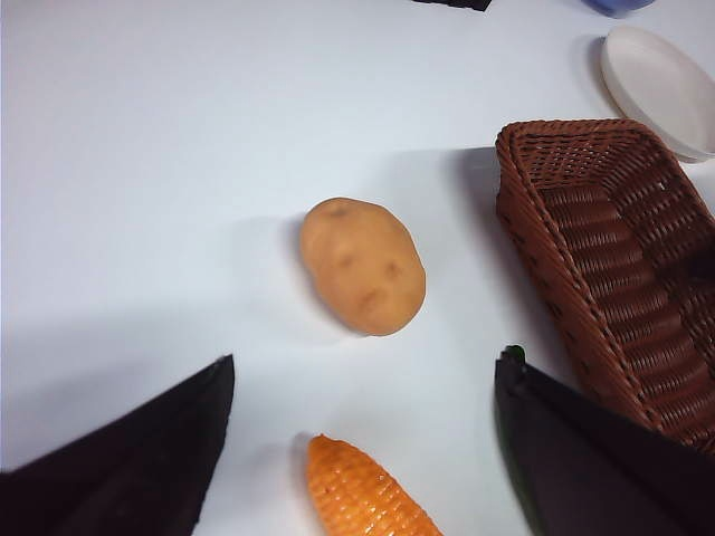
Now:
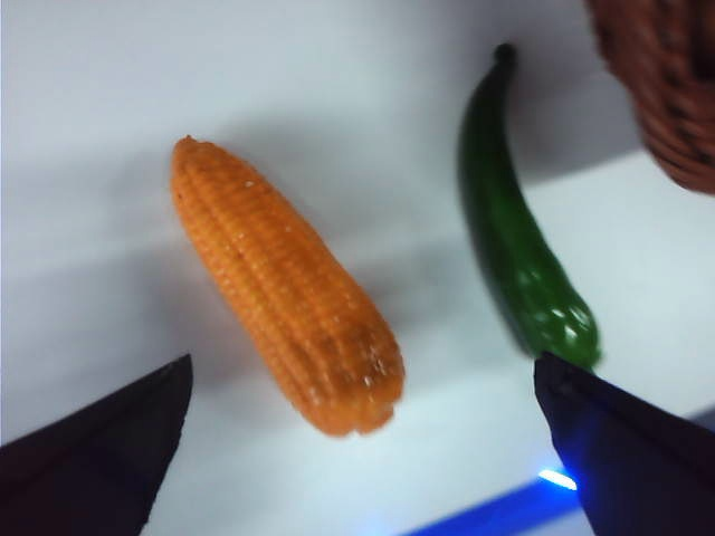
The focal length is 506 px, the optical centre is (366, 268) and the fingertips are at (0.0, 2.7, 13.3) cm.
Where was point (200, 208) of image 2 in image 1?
[349, 501]
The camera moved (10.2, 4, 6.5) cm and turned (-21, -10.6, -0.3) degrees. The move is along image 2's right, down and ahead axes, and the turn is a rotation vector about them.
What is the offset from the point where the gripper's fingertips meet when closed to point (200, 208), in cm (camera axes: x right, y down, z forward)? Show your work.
Same point in image 1: (349, 501)
Lens distortion: small
Without the rotation = (349, 501) rotated by (21, 10.6, 0.3) degrees = (441, 302)
Disparity in x = 441 - 200 = 241 px
Pixels from centre = 441 - 366 = 75 px
Depth = (focal length * move right - pixels from centre * move ahead) / disparity = (506 * 10.2 - 75 * 6.5) / 241 = (5161.2 - 487.5) / 241 = 4673.7 / 241 = 19.4 cm
Right of the camera = (x - centre x) * depth / focal length = (200 - 366) * 19.4 / 506 = -6.4 cm
Down from the camera = (y - centre y) * depth / focal length = (208 - 268) * 19.4 / 506 = -2.3 cm
From the fingertips = (right, down, depth) - fingertips = (-6.4, -2.3, 19.4) - (0.0, 2.7, 13.3) = (-6.4, -5.0, 6.1) cm
Between the fingers? no
